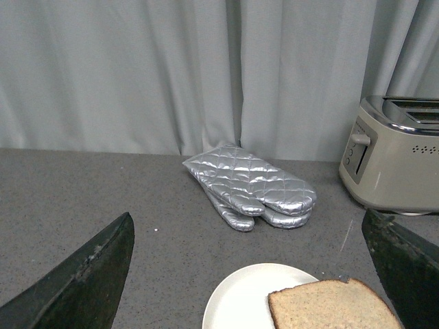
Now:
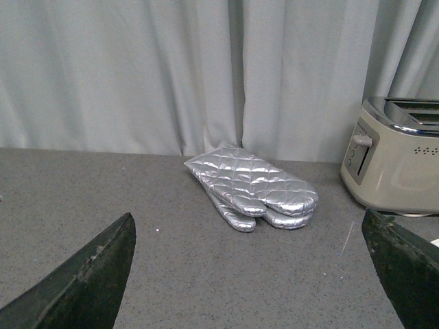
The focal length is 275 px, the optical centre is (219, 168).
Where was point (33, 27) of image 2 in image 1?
[30, 27]
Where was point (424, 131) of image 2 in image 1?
[422, 129]
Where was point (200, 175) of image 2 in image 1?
[198, 174]
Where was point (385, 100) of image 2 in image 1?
[383, 99]
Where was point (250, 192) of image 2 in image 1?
[249, 191]
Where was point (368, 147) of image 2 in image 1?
[366, 146]
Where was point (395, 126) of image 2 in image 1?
[393, 125]
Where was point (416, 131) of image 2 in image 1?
[413, 129]
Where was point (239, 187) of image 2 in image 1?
[237, 186]
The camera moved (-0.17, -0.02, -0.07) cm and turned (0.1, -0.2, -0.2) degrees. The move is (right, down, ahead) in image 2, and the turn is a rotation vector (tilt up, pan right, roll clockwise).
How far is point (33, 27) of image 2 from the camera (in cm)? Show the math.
Same point in image 1: (30, 27)
Lens distortion: small
With the camera's turn undone = (30, 27) rotated by (-0.1, 0.2, 0.2) degrees = (32, 27)
Shift in x = 32 - 33 = -1 px, too small to triangulate
Estimated depth: about 56.4 cm
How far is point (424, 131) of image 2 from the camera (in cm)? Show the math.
Same point in image 1: (422, 129)
Lens distortion: small
With the camera's turn undone = (422, 129) rotated by (-0.1, 0.2, 0.2) degrees = (424, 130)
Shift in y = 130 - 131 = -1 px, too small to triangulate
Estimated depth: about 43.5 cm
